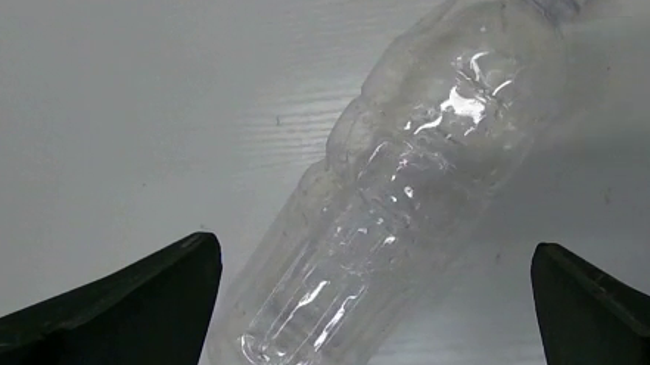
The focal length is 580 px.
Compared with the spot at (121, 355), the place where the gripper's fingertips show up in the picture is higher.
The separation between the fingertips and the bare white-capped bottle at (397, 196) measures 55 mm.
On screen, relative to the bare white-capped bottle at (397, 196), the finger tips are lower.
